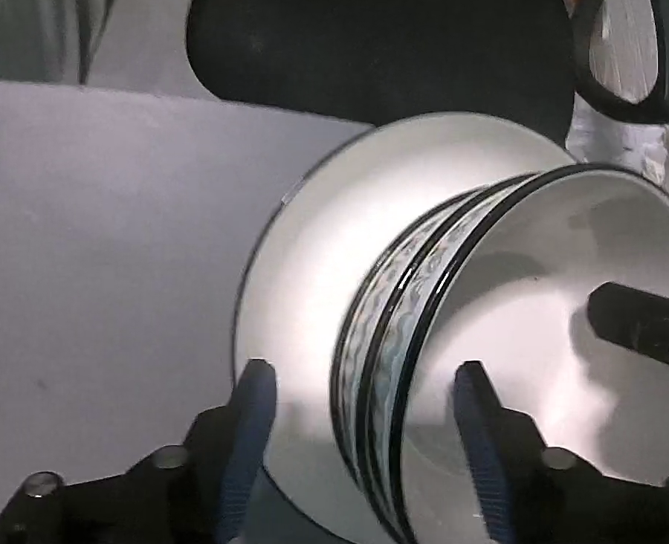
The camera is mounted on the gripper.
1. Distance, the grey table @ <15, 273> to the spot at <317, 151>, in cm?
15.0 cm.
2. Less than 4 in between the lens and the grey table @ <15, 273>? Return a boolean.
False
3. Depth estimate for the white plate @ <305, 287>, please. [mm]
139 mm.
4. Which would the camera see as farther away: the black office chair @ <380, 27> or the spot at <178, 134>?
The black office chair @ <380, 27>.
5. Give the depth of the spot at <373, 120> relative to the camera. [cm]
43.9 cm.
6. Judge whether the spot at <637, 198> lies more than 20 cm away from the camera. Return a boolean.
False
